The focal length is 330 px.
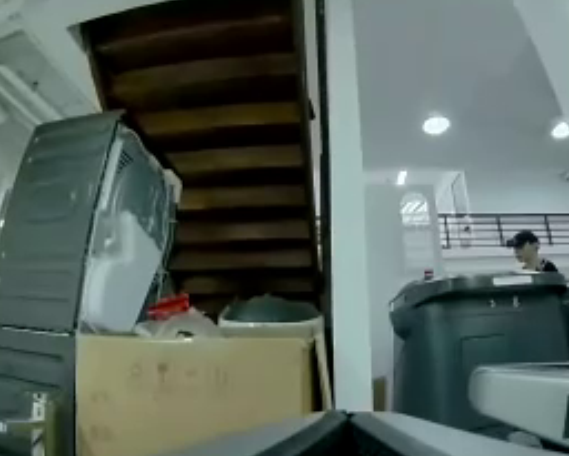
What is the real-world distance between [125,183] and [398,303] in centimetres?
108.6

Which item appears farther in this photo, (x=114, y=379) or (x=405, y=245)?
(x=405, y=245)

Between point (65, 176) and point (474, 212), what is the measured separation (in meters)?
6.41

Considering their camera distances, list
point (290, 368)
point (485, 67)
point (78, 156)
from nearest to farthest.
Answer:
point (290, 368) < point (78, 156) < point (485, 67)

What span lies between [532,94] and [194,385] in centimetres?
607.9

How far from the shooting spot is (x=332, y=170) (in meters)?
0.96

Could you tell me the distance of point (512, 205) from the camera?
5677mm

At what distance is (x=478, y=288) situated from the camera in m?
0.80

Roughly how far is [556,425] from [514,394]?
0.02 m

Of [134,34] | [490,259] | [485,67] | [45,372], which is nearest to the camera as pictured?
[45,372]

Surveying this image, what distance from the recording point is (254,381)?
58.2 centimetres

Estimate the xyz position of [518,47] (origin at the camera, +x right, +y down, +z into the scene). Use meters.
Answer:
(3.092, -2.554, 3.627)

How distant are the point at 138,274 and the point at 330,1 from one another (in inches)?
52.44

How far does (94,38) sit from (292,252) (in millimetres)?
1874

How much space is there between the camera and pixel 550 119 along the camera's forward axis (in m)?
4.77

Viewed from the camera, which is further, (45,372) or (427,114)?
(427,114)

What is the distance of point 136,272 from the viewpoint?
1238 mm

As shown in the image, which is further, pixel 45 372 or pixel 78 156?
pixel 78 156

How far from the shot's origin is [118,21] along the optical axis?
68.02 inches

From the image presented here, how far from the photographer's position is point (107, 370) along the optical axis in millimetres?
629

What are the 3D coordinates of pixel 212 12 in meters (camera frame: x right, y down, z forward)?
(-0.405, -1.132, 1.632)

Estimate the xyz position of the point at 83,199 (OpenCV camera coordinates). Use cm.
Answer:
(-70.4, -10.6, 112.0)

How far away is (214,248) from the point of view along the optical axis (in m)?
2.60
